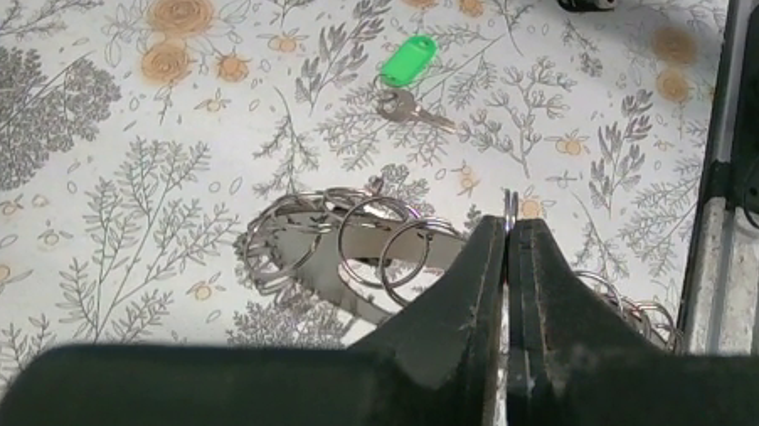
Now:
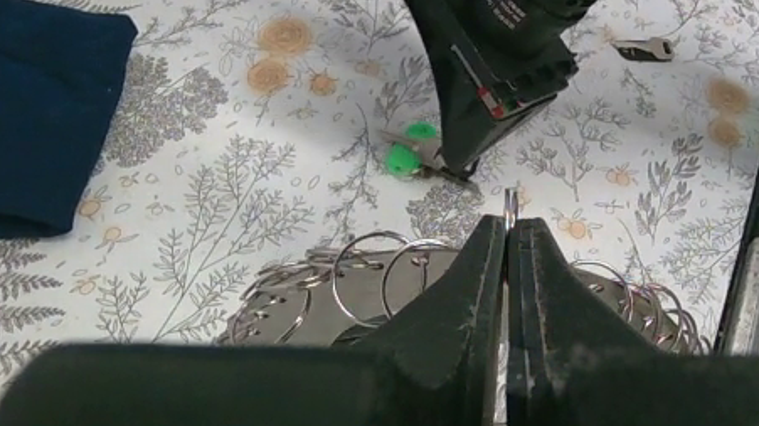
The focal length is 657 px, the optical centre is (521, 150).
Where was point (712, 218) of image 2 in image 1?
[667, 181]
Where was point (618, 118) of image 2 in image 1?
[563, 80]
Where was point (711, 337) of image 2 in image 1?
[674, 308]
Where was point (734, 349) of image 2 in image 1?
[698, 319]
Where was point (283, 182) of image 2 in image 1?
[200, 189]
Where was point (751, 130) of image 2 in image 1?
[700, 80]
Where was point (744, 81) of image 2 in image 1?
[690, 27]
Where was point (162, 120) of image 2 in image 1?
[43, 128]
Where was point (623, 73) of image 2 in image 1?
[565, 27]
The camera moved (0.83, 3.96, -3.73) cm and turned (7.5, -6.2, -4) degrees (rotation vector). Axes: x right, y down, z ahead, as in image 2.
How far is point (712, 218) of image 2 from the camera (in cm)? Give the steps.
In image 1: (667, 181)
Lens distortion: small
Corrected for the turn = (667, 181) rotated by (-7.5, 6.2, 4) degrees = (741, 284)
Parallax in y = 284 - 218 = 66 px
Pixels from centre = 284 - 150 = 134 px
Depth = (focal length * move down - pixels from centre * move ahead) / parallax = (657 * 3.96 - 134 * (-3.73)) / 66 = (2601.72 - (-499.82)) / 66 = 3101.54 / 66 = 47.0 cm
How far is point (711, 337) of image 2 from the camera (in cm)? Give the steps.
In image 1: (674, 308)
Lens distortion: small
Corrected for the turn = (674, 308) rotated by (-7.5, 6.2, 4) degrees = (744, 423)
Parallax in y = 423 - 337 = 86 px
Pixels from centre = 423 - 150 = 273 px
Depth = (focal length * move down - pixels from centre * move ahead) / parallax = (657 * 3.96 - 273 * (-3.73)) / 86 = (2601.72 - (-1018.29)) / 86 = 3620.01 / 86 = 42.1 cm
